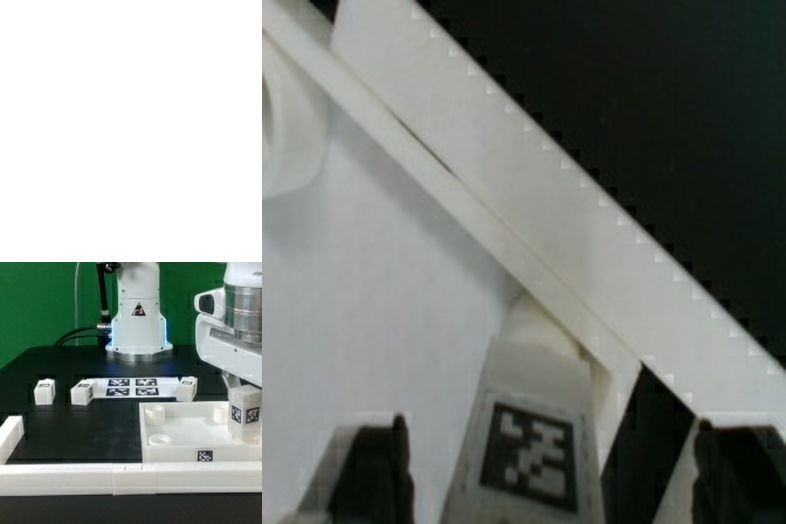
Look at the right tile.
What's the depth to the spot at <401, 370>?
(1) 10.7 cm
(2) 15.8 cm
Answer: (2) 15.8 cm
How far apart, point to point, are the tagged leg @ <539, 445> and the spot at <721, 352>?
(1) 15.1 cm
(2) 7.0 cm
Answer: (2) 7.0 cm
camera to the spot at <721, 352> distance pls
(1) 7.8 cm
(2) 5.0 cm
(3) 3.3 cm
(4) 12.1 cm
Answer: (4) 12.1 cm
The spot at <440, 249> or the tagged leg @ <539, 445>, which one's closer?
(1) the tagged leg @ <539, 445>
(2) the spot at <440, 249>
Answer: (1) the tagged leg @ <539, 445>
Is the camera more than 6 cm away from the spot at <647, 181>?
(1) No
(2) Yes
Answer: (2) Yes
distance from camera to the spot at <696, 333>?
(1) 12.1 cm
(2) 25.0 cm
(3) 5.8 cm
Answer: (1) 12.1 cm
